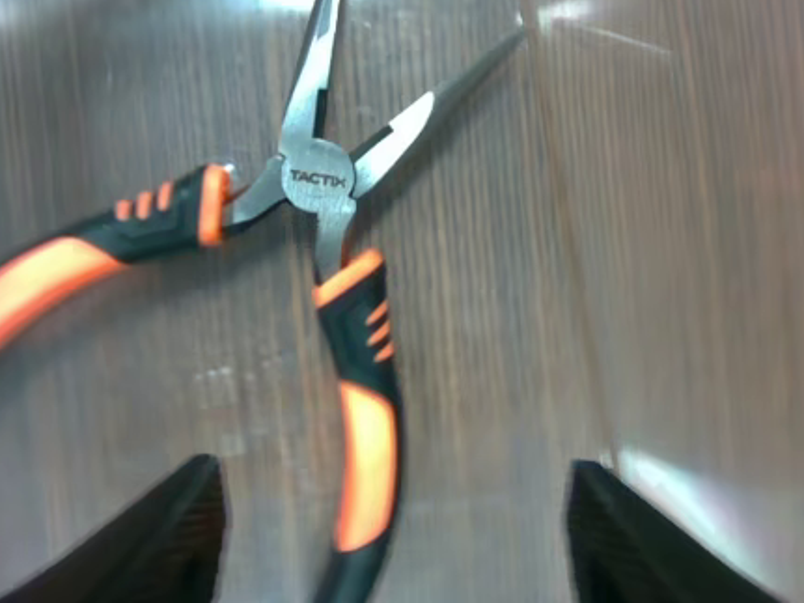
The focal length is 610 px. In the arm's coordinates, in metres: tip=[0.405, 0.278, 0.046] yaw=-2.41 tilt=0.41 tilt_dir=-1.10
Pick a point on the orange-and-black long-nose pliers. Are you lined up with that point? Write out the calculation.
Orange-and-black long-nose pliers: pixel (183, 217)
Going straight down, the gripper lands at: (376, 418)
Error right in the image ≈ -0.041 m
Error up in the image ≈ 0.043 m
Image right, in the arm's axes = (cos(yaw), sin(yaw)) = (cos(-2.41), sin(-2.41)) = (-0.744, -0.668)
Image up, in the arm's axes = (-sin(yaw), cos(yaw)) = (0.668, -0.744)
Move = error right × image right + error up × image up = -0.041 × (-0.744, -0.668) + 0.043 × (0.668, -0.744) = (0.059, -0.005) m
New position = tip + move = (0.405, 0.278) + (0.059, -0.005) = (0.464, 0.273) m
Distance to move = √(0.059² + (-0.005)²) = 0.059 m
Lined up (within 0.02 m)? 0.059 ≥ 0.02, so no
